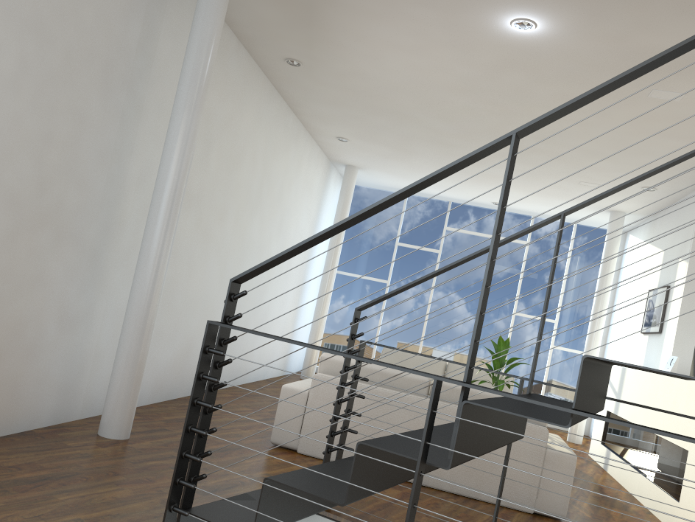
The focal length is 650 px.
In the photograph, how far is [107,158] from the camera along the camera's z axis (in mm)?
3112

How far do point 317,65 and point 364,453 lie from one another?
333cm

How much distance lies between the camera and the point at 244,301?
5.37 m

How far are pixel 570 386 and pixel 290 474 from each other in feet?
21.2

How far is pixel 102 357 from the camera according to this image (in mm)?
3401

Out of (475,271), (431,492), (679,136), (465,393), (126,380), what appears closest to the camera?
(465,393)

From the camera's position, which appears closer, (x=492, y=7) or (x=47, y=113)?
(x=47, y=113)

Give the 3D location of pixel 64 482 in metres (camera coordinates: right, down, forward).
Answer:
(-1.02, 0.80, 2.34)

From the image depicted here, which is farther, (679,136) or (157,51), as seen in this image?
(679,136)

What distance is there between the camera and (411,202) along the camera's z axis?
8163 mm

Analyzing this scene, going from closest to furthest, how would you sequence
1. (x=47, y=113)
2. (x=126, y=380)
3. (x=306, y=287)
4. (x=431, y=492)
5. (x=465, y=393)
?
(x=465, y=393), (x=47, y=113), (x=126, y=380), (x=431, y=492), (x=306, y=287)

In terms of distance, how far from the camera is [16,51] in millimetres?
2430

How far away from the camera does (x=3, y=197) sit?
2497mm

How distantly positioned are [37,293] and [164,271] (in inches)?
23.0

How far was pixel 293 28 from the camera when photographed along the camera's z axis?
3945 millimetres

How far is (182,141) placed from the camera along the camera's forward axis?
10.4 feet

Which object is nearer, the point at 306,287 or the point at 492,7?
the point at 492,7

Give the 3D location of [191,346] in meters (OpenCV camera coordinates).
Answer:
(-1.07, 0.59, 4.50)

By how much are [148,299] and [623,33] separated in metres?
2.62

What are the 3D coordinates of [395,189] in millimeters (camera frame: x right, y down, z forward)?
(593, -872, 8048)

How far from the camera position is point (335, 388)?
11.6 feet

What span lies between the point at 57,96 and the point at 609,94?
9.93 ft

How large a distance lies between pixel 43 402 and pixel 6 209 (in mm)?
966
